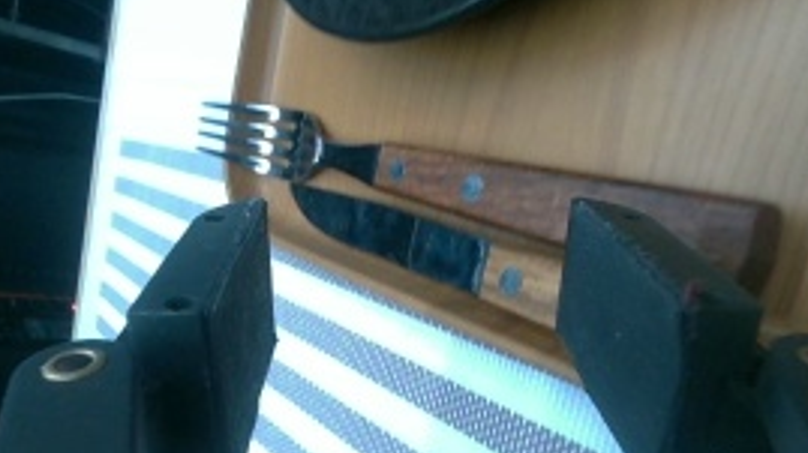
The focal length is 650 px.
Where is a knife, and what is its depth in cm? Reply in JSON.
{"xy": [494, 268], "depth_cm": 13.7}
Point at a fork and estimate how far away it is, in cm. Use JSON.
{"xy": [265, 136], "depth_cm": 21.7}
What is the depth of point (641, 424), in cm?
8.5
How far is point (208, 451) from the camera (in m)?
0.082
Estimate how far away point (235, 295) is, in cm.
8.9
